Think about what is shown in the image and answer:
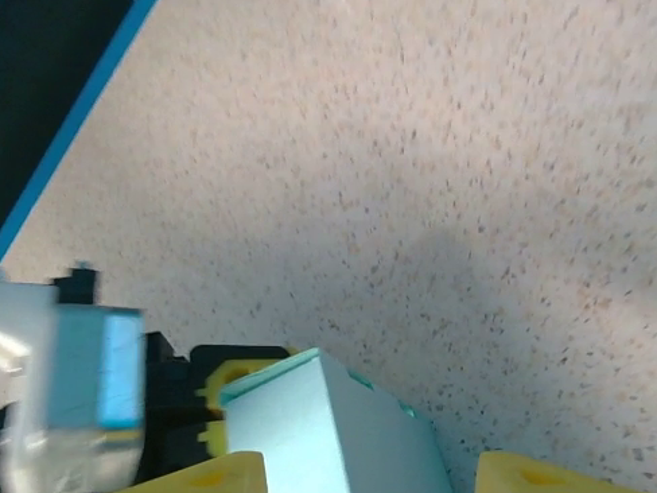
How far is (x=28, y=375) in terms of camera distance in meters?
0.133

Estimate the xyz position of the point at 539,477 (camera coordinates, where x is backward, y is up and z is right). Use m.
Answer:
(-0.074, -0.034, 0.031)

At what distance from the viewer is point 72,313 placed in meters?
0.143

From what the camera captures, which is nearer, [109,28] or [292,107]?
[292,107]

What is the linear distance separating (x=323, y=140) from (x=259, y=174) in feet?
0.189

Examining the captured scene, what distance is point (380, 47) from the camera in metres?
0.358

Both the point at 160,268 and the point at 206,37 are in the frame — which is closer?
the point at 160,268

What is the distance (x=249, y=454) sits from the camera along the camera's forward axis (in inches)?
3.41

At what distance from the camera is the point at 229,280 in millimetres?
362

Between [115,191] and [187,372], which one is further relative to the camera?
[115,191]

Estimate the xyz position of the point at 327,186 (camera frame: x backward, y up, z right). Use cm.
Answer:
(-33.9, 3.8, 0.0)

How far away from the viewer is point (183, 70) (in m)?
0.512

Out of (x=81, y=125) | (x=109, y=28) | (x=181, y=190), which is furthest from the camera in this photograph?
(x=109, y=28)

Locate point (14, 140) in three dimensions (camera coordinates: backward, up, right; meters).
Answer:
(-0.644, 0.122, -0.366)

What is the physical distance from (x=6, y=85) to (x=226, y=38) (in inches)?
11.90

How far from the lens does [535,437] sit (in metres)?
0.209

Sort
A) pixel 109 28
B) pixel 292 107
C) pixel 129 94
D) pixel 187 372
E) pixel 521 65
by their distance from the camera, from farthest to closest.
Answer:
pixel 109 28, pixel 129 94, pixel 292 107, pixel 521 65, pixel 187 372

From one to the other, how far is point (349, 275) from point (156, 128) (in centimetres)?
29.0

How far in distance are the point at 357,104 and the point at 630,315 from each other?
216mm

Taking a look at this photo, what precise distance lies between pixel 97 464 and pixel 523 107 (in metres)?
0.249

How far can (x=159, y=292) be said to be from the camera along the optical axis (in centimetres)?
40.4

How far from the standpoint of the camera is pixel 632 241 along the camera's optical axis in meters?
0.215

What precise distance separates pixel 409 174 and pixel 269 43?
0.208 metres
